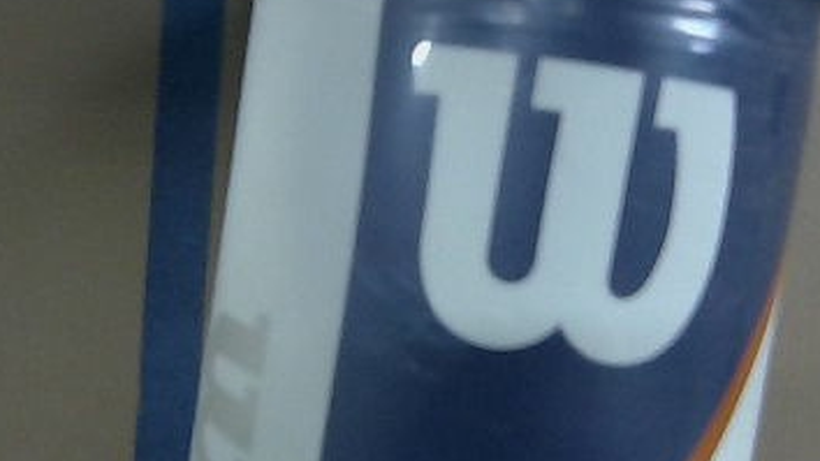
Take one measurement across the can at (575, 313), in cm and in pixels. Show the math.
Actual span ~ 6.5 cm
Edges: (219, 268), (769, 338)
Apparent span = sqrt((769 - 219)**2 + (338 - 268)**2) = 554 px
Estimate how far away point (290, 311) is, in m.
0.12
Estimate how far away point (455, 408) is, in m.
0.11
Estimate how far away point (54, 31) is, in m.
0.17
